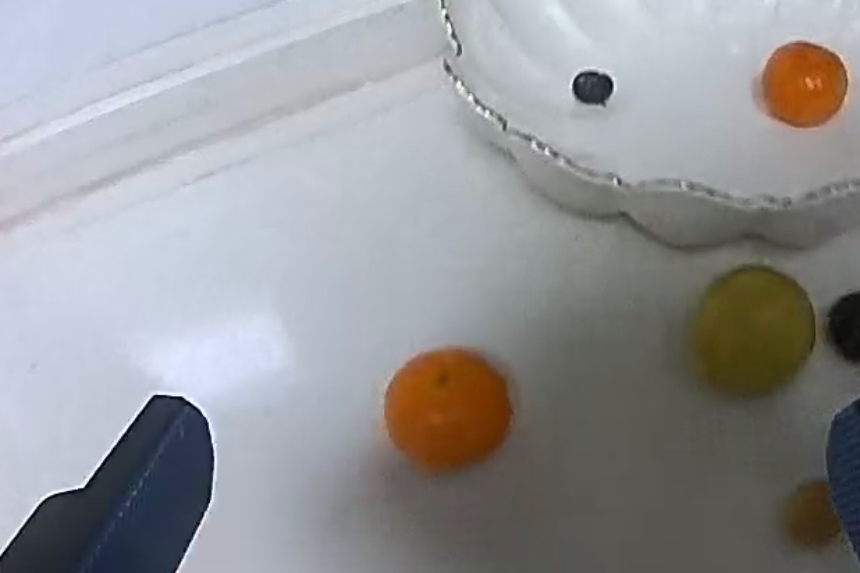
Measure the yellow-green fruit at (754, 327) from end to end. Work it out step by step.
Physical size ≈ 5.2 cm
Edge pixels: (720, 396), (782, 272)
Apparent size = √((782 - 720)² + (396 - 272)²) = 139 px
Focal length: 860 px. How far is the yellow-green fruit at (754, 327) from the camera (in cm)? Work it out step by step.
Distance = focal length · physical size / apparent size = 860 · 5.2 / 139 = 32.2 cm
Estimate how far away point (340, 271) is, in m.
0.39
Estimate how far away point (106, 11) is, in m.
0.41
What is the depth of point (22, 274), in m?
0.40
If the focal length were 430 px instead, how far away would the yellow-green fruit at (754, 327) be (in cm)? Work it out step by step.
Distance = focal length · physical size / apparent size = 430 · 5.2 / 139 = 16.1 cm
